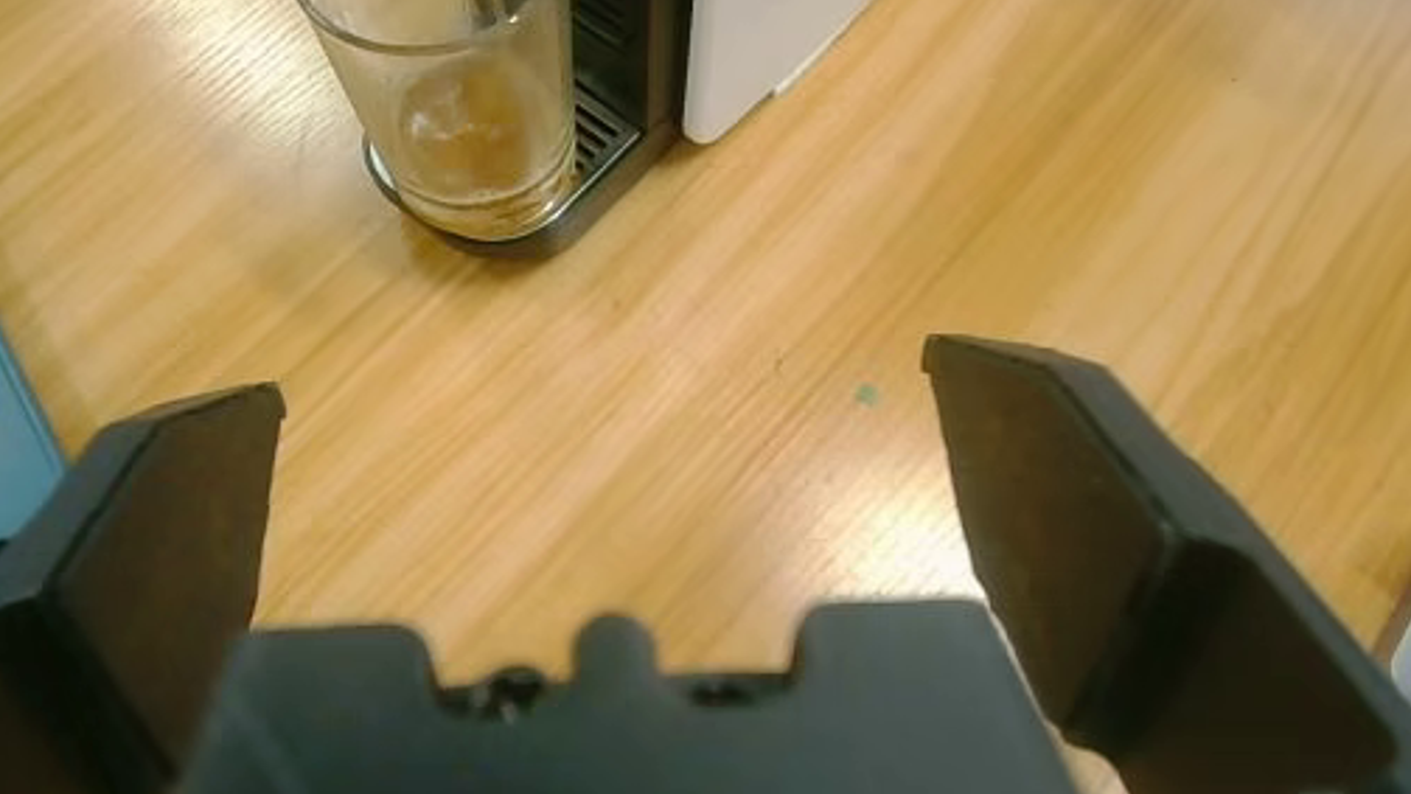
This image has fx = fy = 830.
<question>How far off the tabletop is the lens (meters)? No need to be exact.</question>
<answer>0.26 meters.</answer>
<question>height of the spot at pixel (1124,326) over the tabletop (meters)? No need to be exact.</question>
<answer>0.00 meters.</answer>
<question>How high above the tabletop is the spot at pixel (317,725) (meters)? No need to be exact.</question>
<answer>0.21 meters.</answer>
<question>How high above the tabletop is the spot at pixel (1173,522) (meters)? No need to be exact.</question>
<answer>0.19 meters.</answer>
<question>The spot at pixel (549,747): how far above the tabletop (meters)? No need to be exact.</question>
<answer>0.21 meters.</answer>
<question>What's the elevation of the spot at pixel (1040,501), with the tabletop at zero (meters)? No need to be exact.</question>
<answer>0.17 meters.</answer>
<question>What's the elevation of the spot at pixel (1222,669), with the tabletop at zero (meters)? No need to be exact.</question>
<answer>0.19 meters.</answer>
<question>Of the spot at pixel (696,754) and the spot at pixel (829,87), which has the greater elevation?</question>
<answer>The spot at pixel (696,754).</answer>
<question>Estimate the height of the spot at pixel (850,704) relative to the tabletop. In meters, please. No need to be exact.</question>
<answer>0.21 meters.</answer>
